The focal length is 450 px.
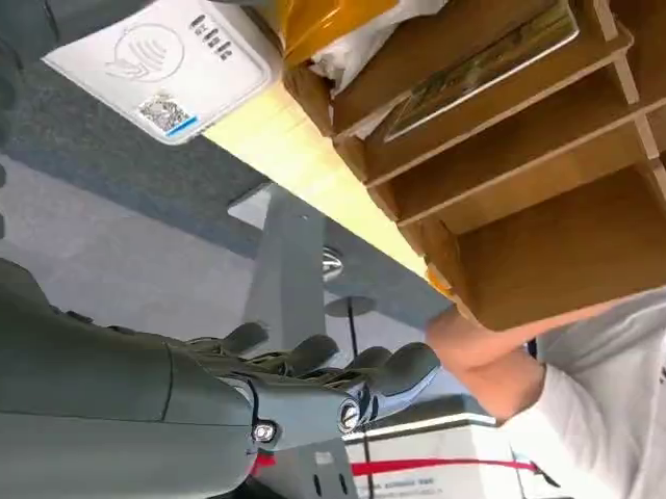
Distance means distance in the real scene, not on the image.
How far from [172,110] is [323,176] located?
13.0 centimetres

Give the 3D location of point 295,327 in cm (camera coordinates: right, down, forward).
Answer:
(-11.2, 22.8, 130.1)

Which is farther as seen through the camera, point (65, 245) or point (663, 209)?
point (65, 245)

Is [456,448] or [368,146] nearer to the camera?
[368,146]

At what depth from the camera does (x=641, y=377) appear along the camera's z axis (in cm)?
63.9

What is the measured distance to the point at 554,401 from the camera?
60.4cm

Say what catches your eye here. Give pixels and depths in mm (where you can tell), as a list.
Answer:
- card [486, 59]
- box [569, 239]: 233 mm

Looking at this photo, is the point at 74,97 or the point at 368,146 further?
the point at 74,97

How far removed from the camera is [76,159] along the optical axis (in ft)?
4.258

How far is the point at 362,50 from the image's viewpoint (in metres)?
0.177

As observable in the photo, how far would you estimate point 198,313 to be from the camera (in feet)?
7.935

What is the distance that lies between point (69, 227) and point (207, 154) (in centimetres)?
67.5

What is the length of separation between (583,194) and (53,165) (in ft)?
4.816

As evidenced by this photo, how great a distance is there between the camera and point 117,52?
0.194 m

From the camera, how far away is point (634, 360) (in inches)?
25.59

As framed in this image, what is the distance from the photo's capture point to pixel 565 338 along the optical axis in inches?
28.20

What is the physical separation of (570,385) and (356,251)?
53.67 inches

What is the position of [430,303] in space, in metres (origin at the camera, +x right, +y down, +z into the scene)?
(0.546, 0.305, 2.593)
